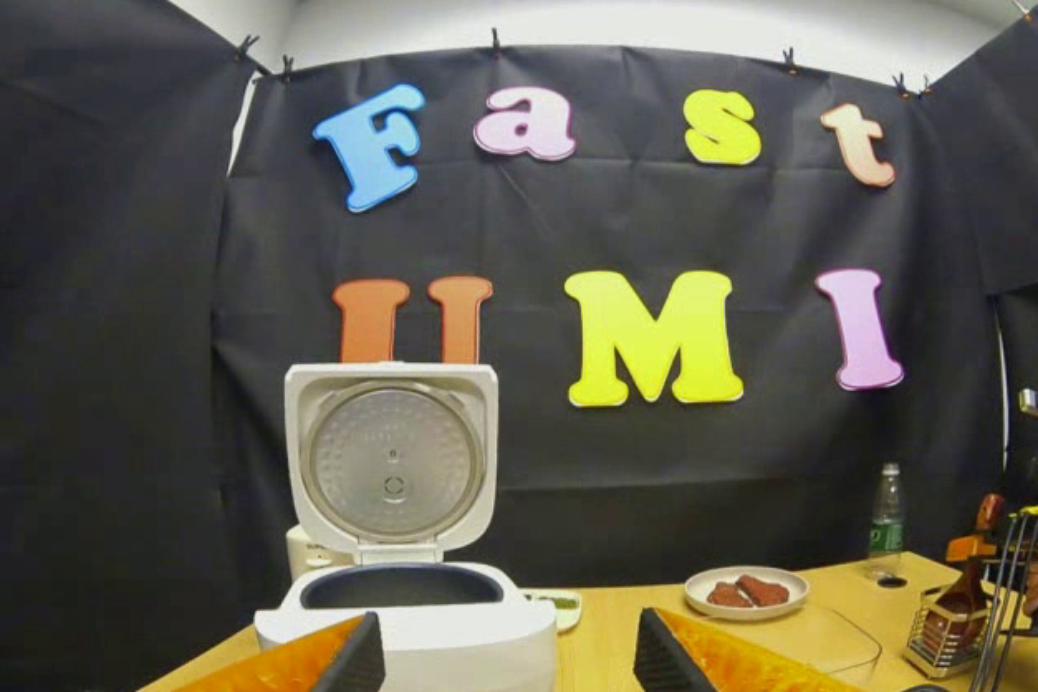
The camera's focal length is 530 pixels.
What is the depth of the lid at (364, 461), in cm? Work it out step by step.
Actual size ≈ 22.6 cm
Edges: (288, 461), (495, 461)
Apparent size = 495 − 288 = 207 px
Depth = focal length × actual size / apparent size = 530 × 22.6 / 207 = 57.9 cm
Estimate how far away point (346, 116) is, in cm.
101.8
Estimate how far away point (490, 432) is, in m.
0.566
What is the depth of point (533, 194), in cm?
98.9
